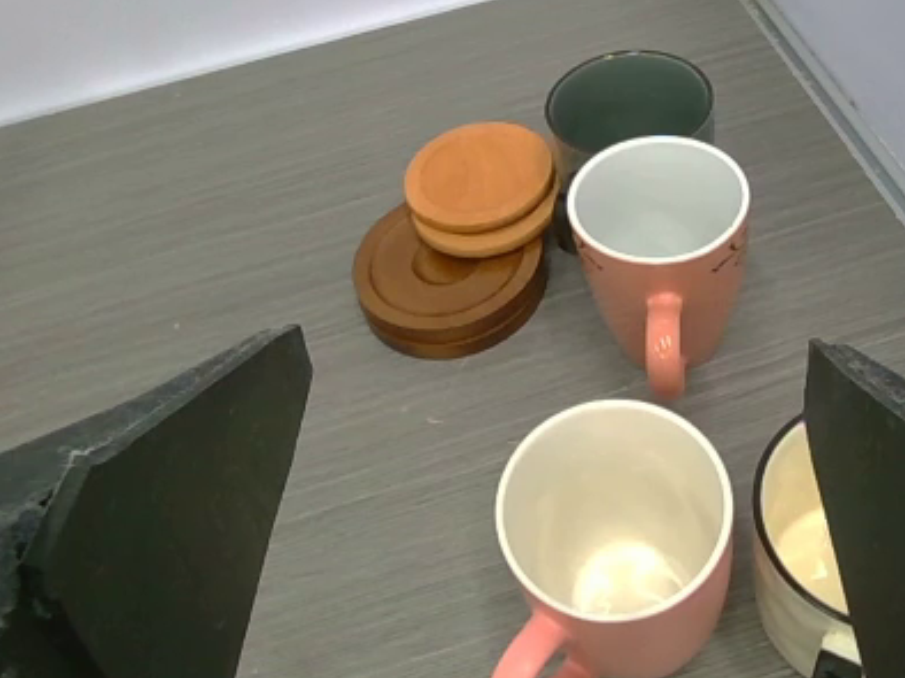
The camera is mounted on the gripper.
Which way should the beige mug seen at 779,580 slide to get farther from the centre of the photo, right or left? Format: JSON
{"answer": "right"}
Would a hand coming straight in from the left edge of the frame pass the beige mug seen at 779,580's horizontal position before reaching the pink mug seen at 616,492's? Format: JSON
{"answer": "no"}
